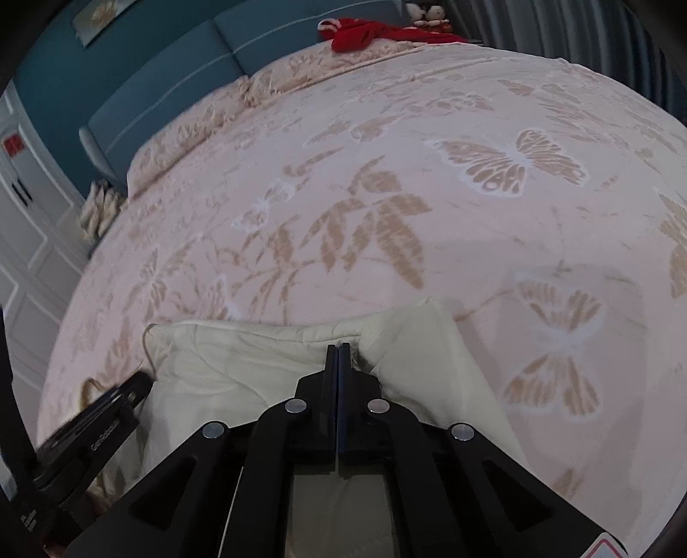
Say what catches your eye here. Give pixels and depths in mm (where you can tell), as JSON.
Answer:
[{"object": "red cloth", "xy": [365, 34]}, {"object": "teal headboard", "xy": [171, 86]}, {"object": "bed", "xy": [429, 180], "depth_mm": 166}]

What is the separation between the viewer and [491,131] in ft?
0.607

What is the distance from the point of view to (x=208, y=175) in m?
0.408

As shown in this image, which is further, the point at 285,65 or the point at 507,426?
the point at 285,65

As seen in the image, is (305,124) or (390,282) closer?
(390,282)

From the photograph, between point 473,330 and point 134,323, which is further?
point 134,323

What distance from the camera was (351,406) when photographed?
0.079m

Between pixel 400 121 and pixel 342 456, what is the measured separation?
0.305 m

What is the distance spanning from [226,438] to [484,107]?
0.357m

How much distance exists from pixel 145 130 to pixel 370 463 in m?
1.549

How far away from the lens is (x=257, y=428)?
0.064 m

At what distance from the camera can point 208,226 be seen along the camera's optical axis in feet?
0.849

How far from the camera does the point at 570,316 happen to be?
8.3cm

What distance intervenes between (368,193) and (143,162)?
1.115 m

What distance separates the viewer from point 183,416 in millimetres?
125

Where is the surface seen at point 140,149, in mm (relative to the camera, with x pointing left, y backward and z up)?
(900, -793, 613)

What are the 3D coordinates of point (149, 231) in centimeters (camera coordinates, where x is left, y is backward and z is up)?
(35.6, -38.2, 10.3)

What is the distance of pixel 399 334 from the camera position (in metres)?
0.110
